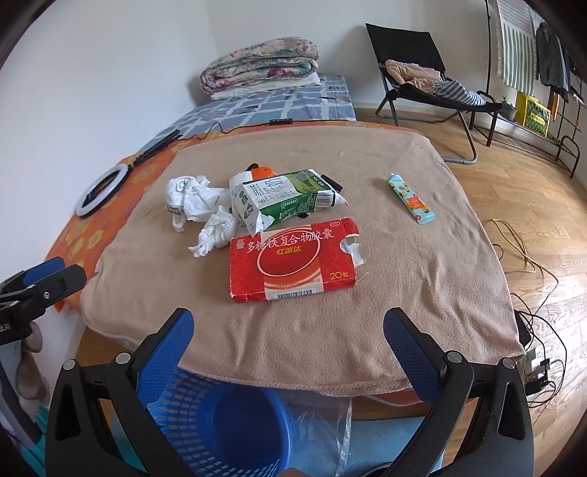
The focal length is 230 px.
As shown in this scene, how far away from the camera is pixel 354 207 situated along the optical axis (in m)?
0.317

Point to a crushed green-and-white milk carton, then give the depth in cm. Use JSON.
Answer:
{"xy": [282, 201], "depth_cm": 27.1}

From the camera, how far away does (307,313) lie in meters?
0.228

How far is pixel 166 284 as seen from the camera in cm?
27.4

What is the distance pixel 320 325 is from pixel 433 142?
138.7cm

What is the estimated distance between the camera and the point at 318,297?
23.8cm

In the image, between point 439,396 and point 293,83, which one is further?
point 293,83

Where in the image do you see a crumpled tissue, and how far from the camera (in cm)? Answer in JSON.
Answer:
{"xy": [216, 235], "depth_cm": 28.2}

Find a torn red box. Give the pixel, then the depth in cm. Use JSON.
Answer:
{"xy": [293, 262], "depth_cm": 23.9}

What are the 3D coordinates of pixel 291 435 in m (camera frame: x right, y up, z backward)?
(0.003, -0.216, -0.187)

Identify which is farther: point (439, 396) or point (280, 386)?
point (280, 386)

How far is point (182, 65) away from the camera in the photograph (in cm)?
100.5

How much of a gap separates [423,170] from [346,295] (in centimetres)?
31.3

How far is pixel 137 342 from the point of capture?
0.220 metres

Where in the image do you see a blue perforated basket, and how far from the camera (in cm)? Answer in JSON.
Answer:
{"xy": [220, 421], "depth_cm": 38.2}

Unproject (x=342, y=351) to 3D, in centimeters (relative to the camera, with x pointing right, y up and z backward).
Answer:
(5.2, -10.4, -19.8)

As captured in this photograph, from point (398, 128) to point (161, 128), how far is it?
3.845 feet

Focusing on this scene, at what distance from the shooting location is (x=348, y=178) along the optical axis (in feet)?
1.197

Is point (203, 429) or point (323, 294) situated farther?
point (203, 429)

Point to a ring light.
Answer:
(101, 190)

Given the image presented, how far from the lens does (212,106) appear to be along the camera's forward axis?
3.543ft

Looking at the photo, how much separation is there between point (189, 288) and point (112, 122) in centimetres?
98.5

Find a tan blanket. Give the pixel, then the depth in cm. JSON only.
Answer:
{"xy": [422, 286], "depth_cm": 22.5}
